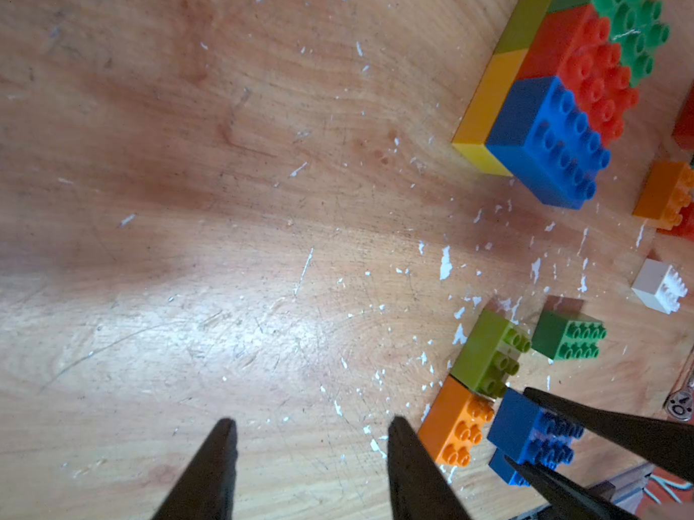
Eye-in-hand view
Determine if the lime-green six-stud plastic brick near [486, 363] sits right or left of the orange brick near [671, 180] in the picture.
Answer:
Left
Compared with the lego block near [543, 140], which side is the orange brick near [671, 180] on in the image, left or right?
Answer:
Right
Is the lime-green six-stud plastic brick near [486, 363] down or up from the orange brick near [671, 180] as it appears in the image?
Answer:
Down
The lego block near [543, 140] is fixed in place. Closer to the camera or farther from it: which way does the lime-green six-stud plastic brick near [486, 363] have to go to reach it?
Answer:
Closer
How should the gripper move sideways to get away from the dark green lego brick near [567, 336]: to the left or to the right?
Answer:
Left
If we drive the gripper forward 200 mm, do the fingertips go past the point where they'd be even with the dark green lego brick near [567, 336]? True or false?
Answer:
True
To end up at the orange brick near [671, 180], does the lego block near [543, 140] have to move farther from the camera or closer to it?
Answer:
Farther
